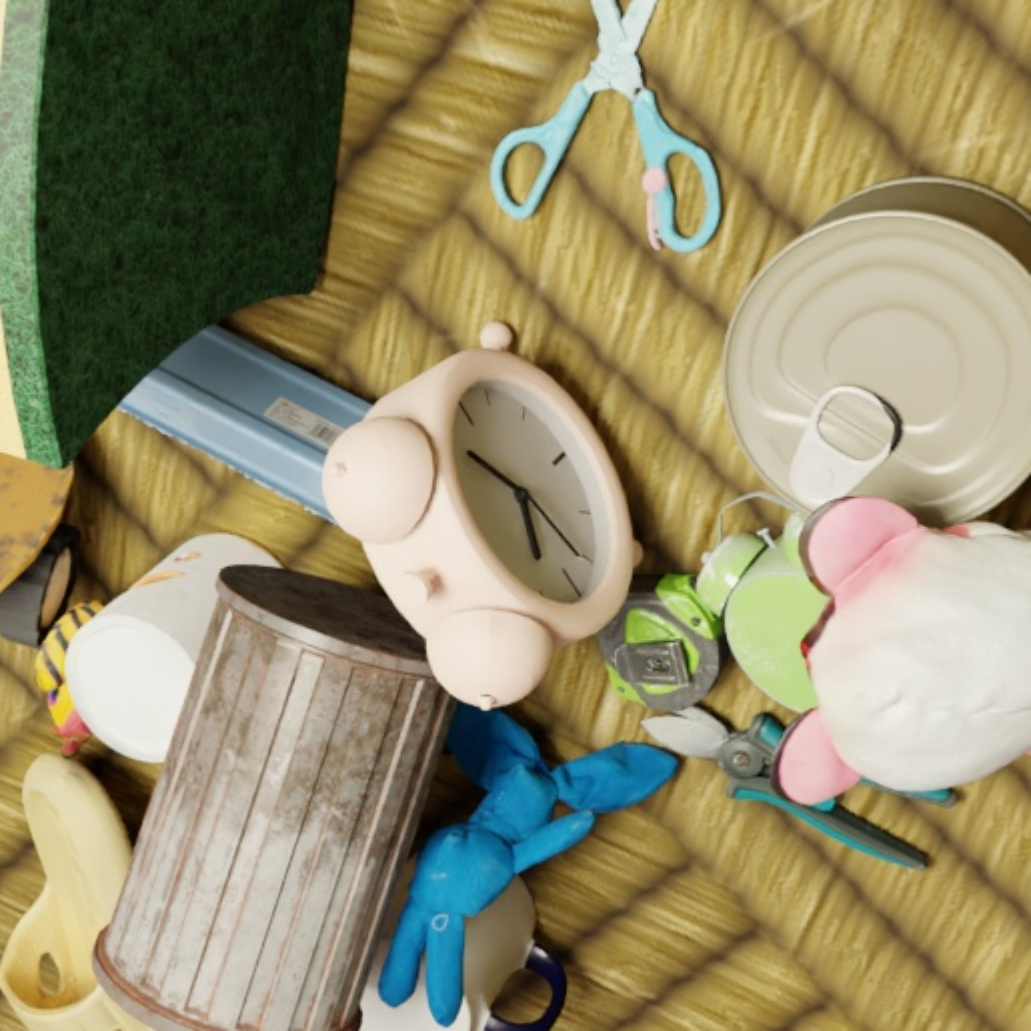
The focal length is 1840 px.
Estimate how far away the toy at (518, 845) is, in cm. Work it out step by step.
Edge pixels: (524, 729), (440, 1026)
Real span ≈ 14.8 cm
Span in the image = √((524 − 440)² + (1026 − 729)²) = 309 px
Depth = focal length × real span ÷ span in the image = 1840 × 14.8 ÷ 309 = 88.1 cm
